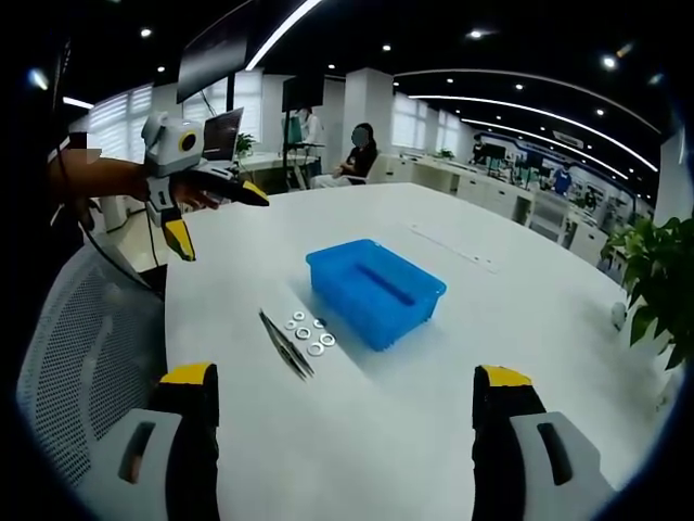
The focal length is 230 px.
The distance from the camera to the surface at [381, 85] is 130.1 inches.
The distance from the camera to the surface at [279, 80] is 117.2 inches.
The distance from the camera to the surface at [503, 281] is 15.6 inches.
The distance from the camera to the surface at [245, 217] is 23.5 inches.
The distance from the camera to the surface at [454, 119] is 183.8 inches.
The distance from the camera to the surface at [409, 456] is 5.6 inches.
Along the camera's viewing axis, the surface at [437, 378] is 8.5 inches out.
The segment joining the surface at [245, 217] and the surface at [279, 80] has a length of 160.4 inches.
